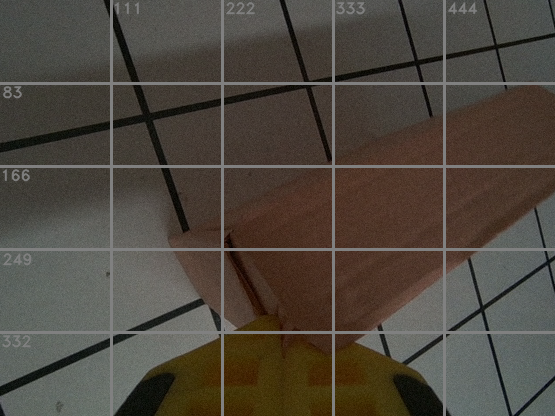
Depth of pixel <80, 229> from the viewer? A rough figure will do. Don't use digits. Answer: Sixteen centimetres.
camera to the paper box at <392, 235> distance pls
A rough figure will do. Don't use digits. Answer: Eleven centimetres.
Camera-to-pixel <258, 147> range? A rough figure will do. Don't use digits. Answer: Twenty centimetres.
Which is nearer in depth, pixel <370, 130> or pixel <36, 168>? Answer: Pixel <36, 168>.
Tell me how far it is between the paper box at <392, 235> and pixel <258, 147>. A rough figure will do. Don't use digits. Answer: Twelve centimetres.
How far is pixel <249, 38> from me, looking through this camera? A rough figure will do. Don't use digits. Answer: Twenty centimetres.
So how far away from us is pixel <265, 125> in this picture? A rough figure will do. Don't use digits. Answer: Twenty-one centimetres.
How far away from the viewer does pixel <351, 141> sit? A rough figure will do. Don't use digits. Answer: Twenty-three centimetres.
